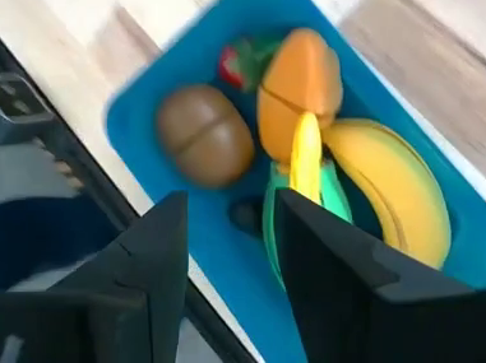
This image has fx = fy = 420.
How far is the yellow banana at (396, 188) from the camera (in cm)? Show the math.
Real size ≈ 8.6 cm
Edges: (354, 119), (443, 263)
Size in the image = √((443 - 354)² + (263 - 119)²) = 169 px
Distance from the camera = focal length · real size / size in the image = 420 · 8.6 / 169 = 21.4 cm
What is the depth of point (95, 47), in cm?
30.9
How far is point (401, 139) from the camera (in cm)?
21.4
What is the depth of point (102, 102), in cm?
31.0
